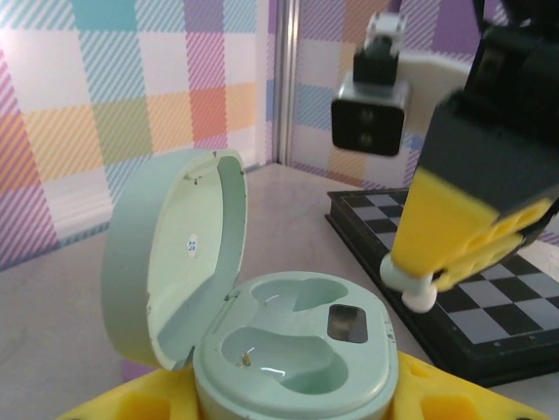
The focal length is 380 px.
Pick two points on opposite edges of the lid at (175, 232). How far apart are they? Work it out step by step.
Actual span ≈ 3.8 cm
Edges: (154, 364), (190, 149)
Span in the image = √((190 − 154)² + (364 − 149)²) = 218 px
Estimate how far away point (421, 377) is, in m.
0.074
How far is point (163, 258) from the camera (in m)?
0.076
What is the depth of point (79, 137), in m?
0.512
